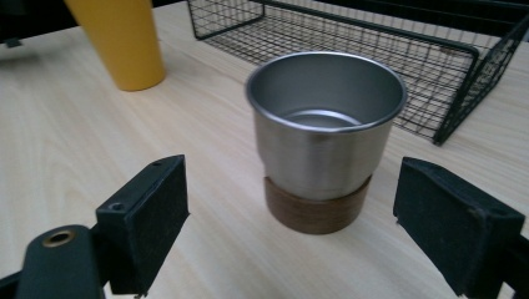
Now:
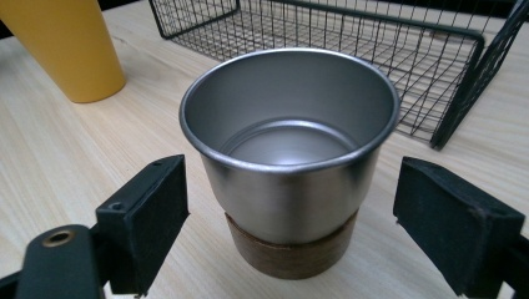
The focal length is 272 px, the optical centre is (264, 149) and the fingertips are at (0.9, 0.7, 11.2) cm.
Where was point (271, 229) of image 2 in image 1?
[303, 183]
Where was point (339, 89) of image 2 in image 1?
[361, 83]
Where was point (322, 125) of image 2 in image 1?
[343, 114]
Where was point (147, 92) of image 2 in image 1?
[185, 85]
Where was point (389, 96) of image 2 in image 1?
[399, 88]
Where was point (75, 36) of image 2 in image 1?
[132, 32]
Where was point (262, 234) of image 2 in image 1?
[296, 188]
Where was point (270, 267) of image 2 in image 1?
[298, 221]
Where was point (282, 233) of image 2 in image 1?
[311, 187]
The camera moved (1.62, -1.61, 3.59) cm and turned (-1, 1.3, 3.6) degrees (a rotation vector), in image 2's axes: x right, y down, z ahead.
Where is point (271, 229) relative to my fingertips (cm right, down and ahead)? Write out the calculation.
Match in image 1: (303, 183)
Lens distortion: small
With the camera's turn undone = (303, 183) rotated by (1, -1.3, -3.6) degrees = (299, 176)
Disparity in y = 176 - 229 = -53 px
Pixels from centre = 176 - 149 = 27 px
Depth = (focal length * move down - pixels from centre * move ahead) / disparity = (272 * (-1.61) - 27 * 3.59) / (-53) = (-437.92 - 96.93) / (-53) = -534.85 / (-53) = 10.1 cm
Right of the camera = (x - centre x) * depth / focal length = (271 - 264) * 10.1 / 272 = 0.3 cm
Down from the camera = (y - centre y) * depth / focal length = (229 - 149) * 10.1 / 272 = 3.0 cm
From the fingertips = (right, down, depth) - fingertips = (0.3, 3.0, 10.1) - (0.9, 0.7, 11.2) = (-0.6, 2.3, -1.1) cm
Would closing now pinch that exact spot? no
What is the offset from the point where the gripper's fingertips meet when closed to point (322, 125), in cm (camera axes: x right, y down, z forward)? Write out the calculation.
Match in image 1: (343, 114)
Lens distortion: small
With the camera's turn undone = (343, 114) rotated by (1, -1.3, -3.6) degrees = (334, 105)
Disparity in y = 105 - 125 = -20 px
Pixels from centre = 105 - 149 = -44 px
Depth = (focal length * move down - pixels from centre * move ahead) / disparity = (272 * (-1.61) - (-44) * 3.59) / (-20) = (-437.92 - (-157.96)) / (-20) = -279.96 / (-20) = 14.0 cm
Right of the camera = (x - centre x) * depth / focal length = (322 - 264) * 14.0 / 272 = 3.0 cm
Down from the camera = (y - centre y) * depth / focal length = (125 - 149) * 14.0 / 272 = -1.2 cm
From the fingertips = (right, down, depth) - fingertips = (3.0, -1.2, 14.0) - (0.9, 0.7, 11.2) = (2.1, -1.9, 2.8) cm
Would closing now pinch that exact spot? no
